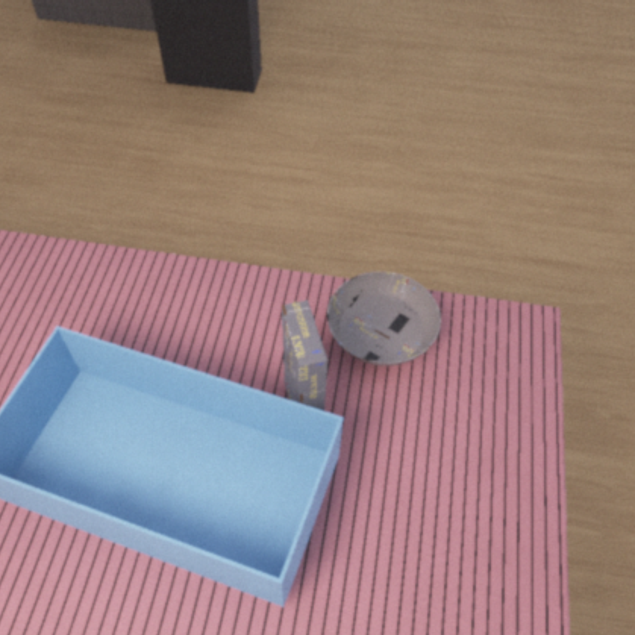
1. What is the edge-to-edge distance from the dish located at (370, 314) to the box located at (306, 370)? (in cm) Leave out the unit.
4
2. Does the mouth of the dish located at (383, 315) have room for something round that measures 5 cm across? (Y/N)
Y
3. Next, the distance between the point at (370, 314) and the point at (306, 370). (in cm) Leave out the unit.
18
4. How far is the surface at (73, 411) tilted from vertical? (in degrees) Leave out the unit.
90
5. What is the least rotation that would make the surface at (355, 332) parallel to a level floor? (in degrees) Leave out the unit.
0
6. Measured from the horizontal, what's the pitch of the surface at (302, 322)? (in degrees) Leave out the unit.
0
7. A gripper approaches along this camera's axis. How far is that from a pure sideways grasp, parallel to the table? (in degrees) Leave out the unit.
54
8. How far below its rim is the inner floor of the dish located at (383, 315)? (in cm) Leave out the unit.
2
